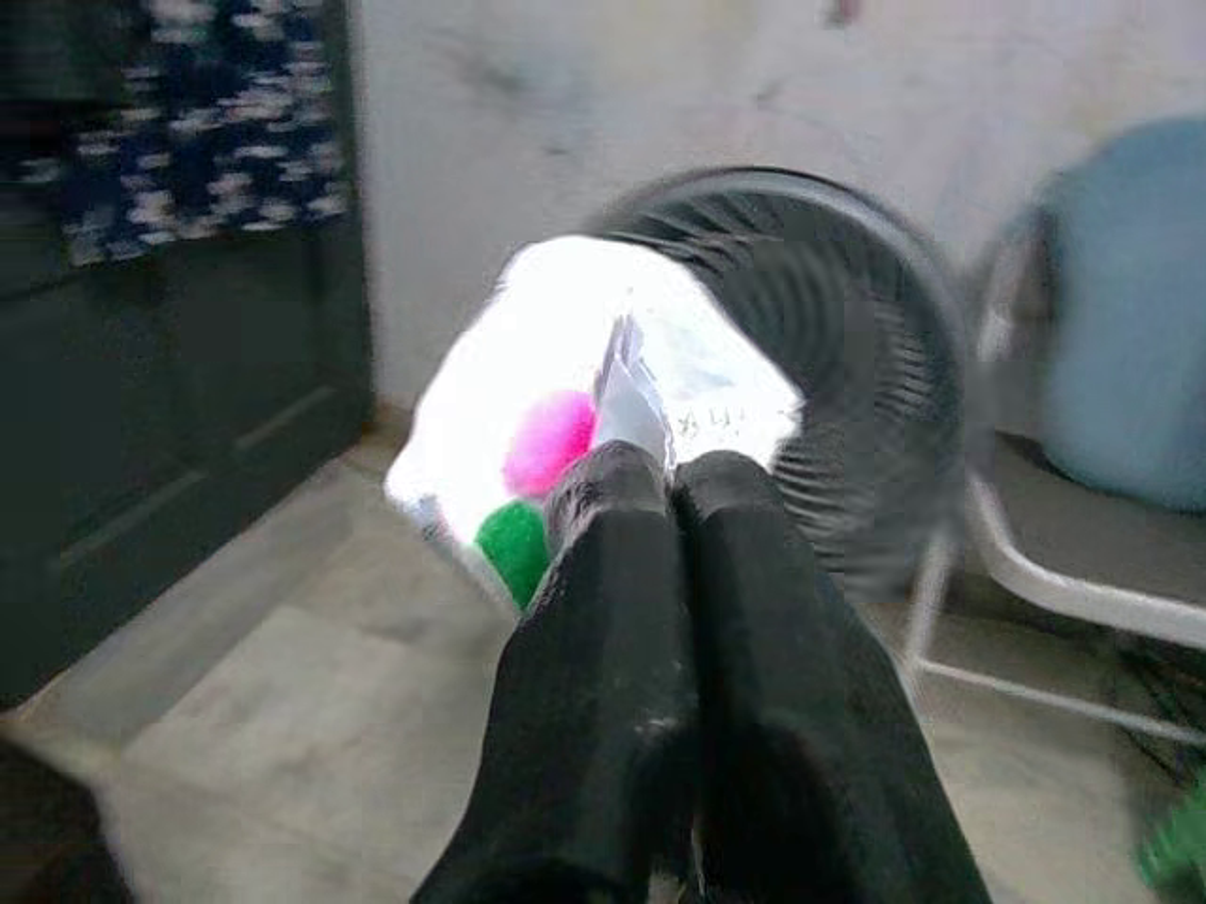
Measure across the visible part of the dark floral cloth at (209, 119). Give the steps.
True size ≈ 29.8 cm
Edge pixels: (68, 138), (326, 105)
Size in the image = √((326 - 68)² + (138 - 105)²) = 260 px
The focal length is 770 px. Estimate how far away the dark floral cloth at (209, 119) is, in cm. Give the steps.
Depth = focal length × true size / size in the image = 770 × 29.8 / 260 = 88.3 cm
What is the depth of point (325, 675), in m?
1.017
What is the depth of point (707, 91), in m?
1.045
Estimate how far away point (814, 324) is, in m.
0.404
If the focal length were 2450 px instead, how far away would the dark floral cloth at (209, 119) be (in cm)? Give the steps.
Depth = focal length × true size / size in the image = 2450 × 29.8 / 260 = 280.8 cm
